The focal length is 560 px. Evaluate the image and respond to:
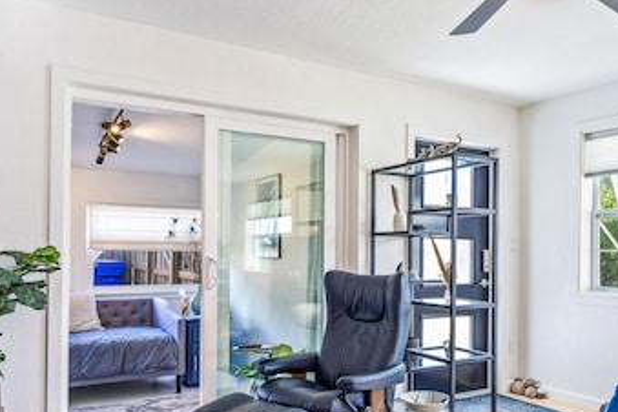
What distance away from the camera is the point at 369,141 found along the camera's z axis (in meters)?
4.11

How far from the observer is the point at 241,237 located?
3813 mm

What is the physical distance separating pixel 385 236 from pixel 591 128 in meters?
1.82

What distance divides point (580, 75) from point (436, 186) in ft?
4.25

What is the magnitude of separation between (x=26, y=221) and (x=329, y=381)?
1.86 metres

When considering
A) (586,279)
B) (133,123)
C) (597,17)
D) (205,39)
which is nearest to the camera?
(597,17)

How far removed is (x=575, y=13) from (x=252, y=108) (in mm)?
1971

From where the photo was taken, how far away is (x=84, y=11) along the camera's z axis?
330 centimetres

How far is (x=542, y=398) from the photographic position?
14.1ft

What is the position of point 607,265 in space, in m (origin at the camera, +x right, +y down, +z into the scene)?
(2.34, 0.46, 4.16)

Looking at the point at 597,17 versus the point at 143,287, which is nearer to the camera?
the point at 597,17

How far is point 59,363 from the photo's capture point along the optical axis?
310cm

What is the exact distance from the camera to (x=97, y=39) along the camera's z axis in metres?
3.34

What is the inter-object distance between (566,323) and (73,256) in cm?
538

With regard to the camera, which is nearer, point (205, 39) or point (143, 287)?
point (205, 39)

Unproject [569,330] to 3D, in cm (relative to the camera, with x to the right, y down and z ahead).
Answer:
(209, 100, 424)

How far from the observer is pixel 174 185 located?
24.7ft

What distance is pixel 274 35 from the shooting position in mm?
3478

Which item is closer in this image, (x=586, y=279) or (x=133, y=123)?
(x=586, y=279)

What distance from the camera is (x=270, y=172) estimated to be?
3959 millimetres

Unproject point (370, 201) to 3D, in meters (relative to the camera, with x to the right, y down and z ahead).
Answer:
(0.46, -0.02, 4.07)

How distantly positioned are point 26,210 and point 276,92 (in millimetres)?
1631

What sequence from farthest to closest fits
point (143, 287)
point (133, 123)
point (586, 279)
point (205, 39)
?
point (143, 287), point (133, 123), point (586, 279), point (205, 39)
